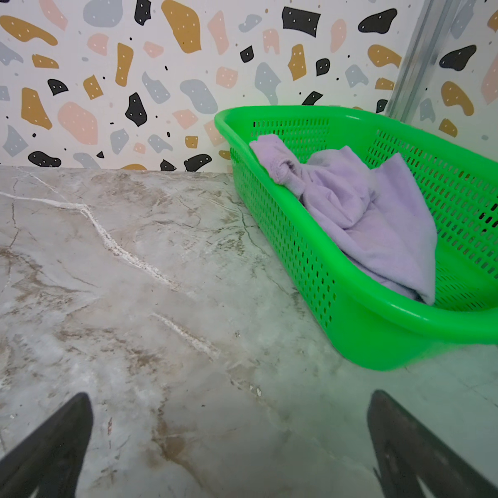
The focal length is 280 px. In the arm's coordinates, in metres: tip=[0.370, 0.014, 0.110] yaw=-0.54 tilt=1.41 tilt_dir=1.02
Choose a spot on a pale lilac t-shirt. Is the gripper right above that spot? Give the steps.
Pale lilac t-shirt: at (368, 215)
Spot straight below the gripper: below the image
Error right in the image ≈ 0.158 m
Error up in the image ≈ 0.216 m
Image right, in the arm's axes = (cos(yaw), sin(yaw)) = (cos(-0.54), sin(-0.54)) = (0.858, -0.514)
Image up, in the arm's axes = (-sin(yaw), cos(yaw)) = (0.514, 0.858)
Move = error right × image right + error up × image up = 0.158 × (0.858, -0.514) + 0.216 × (0.514, 0.858) = (0.247, 0.104) m
New position = tip + move = (0.370, 0.014) + (0.247, 0.104) = (0.617, 0.118) m
Length of the move = √(0.247² + 0.104²) = 0.268 m
Lined up (within 0.02 m)? 0.268 ≥ 0.02, so no
